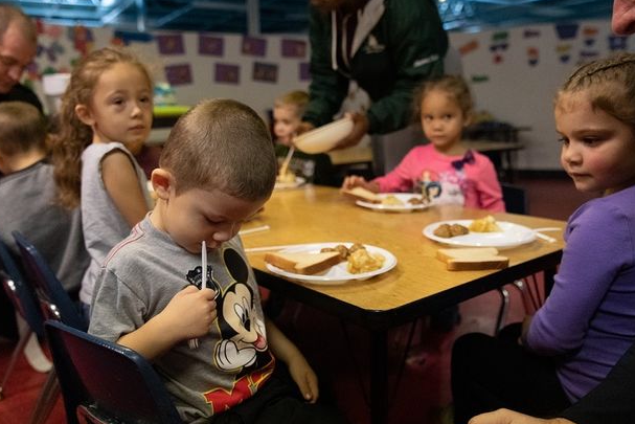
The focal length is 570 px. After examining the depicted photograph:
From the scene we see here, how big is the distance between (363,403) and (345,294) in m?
1.07

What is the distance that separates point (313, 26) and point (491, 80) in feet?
19.6

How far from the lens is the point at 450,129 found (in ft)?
7.85

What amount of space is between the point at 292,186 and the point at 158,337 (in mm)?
1695

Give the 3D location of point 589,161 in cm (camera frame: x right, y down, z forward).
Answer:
(57, -11, 120)

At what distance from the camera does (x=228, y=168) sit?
3.41ft

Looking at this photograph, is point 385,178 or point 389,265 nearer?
point 389,265

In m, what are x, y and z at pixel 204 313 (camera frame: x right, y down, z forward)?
(-0.20, 0.18, 1.03)

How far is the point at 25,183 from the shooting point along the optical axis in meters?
2.11

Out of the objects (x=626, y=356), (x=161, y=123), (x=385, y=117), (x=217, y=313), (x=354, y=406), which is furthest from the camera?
(x=161, y=123)

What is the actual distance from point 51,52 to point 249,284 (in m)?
3.96

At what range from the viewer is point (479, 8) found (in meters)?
14.6

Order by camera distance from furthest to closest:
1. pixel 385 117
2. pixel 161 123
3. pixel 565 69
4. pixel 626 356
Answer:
pixel 565 69
pixel 161 123
pixel 385 117
pixel 626 356

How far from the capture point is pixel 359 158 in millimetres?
4012

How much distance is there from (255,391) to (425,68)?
71.1 inches

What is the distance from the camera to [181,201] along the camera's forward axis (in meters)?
1.08

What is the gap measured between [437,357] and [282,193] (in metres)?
0.99

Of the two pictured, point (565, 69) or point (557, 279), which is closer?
point (557, 279)

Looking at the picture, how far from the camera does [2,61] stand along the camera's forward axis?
2416mm

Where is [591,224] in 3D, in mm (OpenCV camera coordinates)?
(548, 25, 1136)

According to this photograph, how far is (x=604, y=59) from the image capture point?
122 centimetres

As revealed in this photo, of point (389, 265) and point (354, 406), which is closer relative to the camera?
point (389, 265)

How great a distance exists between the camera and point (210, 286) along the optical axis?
1.14 metres
